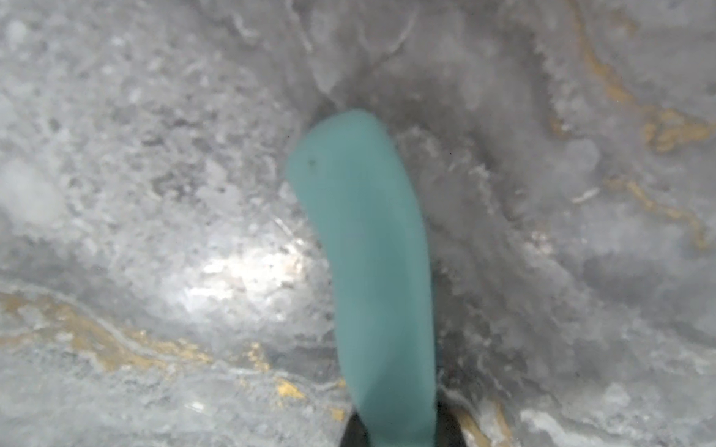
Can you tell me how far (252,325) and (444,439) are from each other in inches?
1.82

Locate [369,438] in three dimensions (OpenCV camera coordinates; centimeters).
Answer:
(0.3, 4.2, 8.9)

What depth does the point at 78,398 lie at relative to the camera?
0.344ft

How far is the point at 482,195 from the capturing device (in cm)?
7.0

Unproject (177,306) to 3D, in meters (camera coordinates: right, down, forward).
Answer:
(-0.036, 0.015, 0.089)

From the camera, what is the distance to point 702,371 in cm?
8.1

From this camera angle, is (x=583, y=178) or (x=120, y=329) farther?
(x=120, y=329)

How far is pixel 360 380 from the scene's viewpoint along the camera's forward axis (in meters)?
0.085

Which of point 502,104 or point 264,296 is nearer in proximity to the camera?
point 502,104

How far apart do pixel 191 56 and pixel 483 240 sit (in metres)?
0.056

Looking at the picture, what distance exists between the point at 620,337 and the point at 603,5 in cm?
6.0

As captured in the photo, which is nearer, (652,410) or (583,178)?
(583,178)

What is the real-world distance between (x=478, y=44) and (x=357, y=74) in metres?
0.019

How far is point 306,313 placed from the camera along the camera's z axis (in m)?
0.086

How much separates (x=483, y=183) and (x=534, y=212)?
1.1 centimetres

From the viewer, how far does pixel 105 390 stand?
4.03 inches

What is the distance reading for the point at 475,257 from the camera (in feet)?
0.247

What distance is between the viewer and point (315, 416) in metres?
0.100

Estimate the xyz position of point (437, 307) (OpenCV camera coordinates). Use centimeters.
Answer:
(1.6, 1.6, 8.1)

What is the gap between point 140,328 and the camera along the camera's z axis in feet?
0.303
